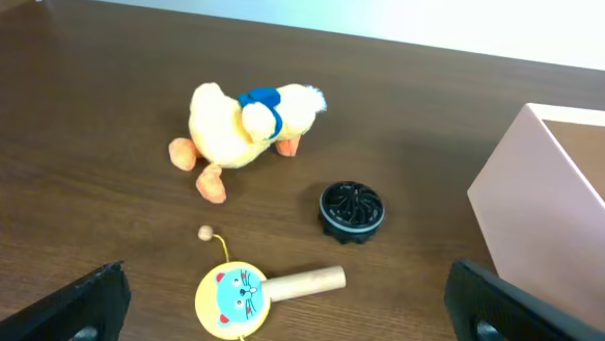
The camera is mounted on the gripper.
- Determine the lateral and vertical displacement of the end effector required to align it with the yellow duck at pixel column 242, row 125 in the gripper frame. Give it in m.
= 0.039 to the left / 0.025 down
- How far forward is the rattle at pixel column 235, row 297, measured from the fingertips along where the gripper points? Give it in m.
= 0.087
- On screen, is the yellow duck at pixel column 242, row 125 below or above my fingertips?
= above
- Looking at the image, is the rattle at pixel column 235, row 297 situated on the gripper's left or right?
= left
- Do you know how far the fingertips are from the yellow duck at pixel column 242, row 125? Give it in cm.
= 20.0
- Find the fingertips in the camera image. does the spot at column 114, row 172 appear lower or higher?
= higher
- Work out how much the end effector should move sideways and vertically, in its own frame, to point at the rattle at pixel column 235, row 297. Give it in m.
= 0.035 to the left / 0.105 down
